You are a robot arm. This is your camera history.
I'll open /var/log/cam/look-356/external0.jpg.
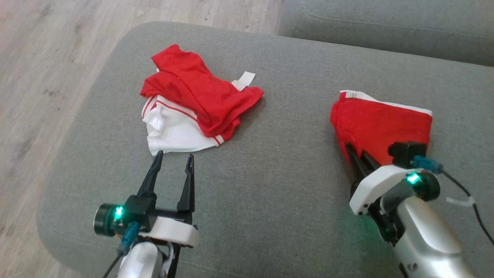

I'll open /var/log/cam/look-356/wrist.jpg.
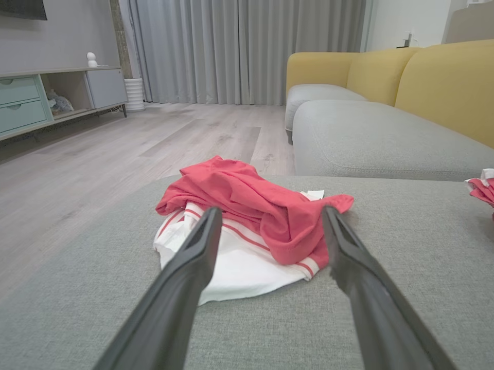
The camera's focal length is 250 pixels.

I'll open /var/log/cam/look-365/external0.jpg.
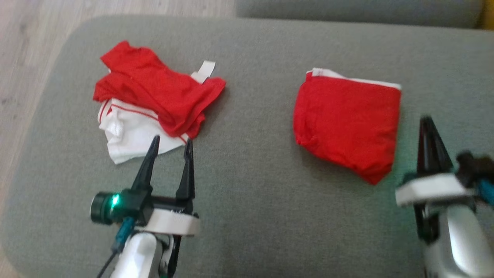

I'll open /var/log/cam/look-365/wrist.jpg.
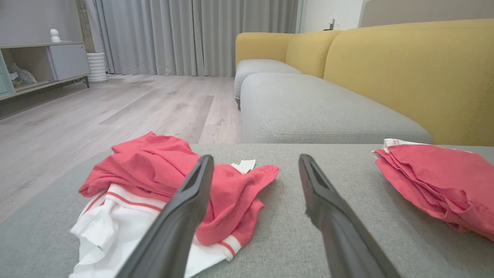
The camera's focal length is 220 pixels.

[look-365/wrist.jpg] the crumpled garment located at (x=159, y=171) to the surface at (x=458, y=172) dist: 33.7 cm
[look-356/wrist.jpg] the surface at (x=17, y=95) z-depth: 169.2 cm
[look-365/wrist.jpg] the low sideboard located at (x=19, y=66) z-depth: 197.8 cm
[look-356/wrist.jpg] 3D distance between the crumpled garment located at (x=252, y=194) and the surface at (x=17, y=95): 213.5 cm
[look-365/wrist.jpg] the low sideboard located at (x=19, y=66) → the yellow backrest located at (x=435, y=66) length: 307.9 cm
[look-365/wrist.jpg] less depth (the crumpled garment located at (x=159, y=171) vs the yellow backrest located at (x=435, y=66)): the crumpled garment
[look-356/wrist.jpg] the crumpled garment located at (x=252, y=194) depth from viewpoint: 25.0 cm
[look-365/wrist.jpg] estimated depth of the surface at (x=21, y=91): 166.8 cm
